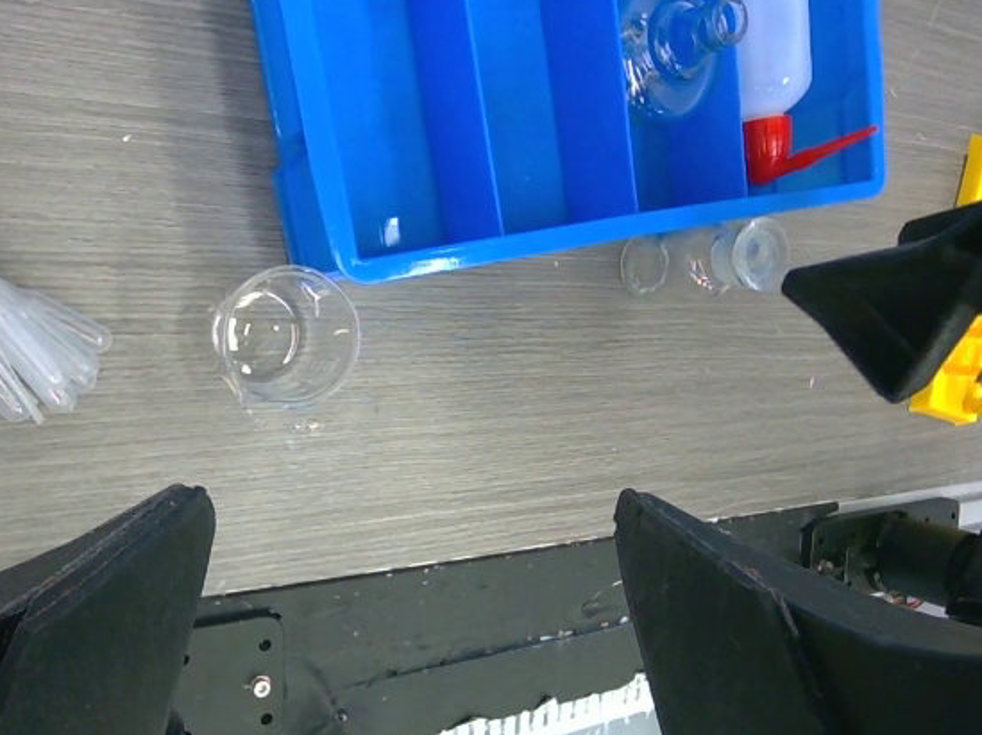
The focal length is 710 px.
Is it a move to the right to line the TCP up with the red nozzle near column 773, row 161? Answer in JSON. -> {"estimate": true}
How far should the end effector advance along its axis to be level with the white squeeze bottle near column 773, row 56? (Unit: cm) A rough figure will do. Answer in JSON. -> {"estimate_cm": 33}
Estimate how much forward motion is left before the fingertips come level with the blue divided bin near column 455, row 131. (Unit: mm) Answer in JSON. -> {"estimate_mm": 248}
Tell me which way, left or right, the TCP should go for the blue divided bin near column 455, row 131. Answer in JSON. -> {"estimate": "right"}
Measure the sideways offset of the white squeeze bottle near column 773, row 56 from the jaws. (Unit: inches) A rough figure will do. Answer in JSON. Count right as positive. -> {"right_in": 8}
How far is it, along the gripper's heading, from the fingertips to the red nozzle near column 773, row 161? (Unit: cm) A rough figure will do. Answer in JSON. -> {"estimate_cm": 30}
